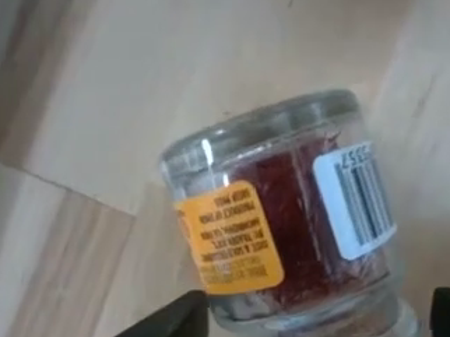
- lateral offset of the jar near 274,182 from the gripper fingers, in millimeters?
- 11 mm left
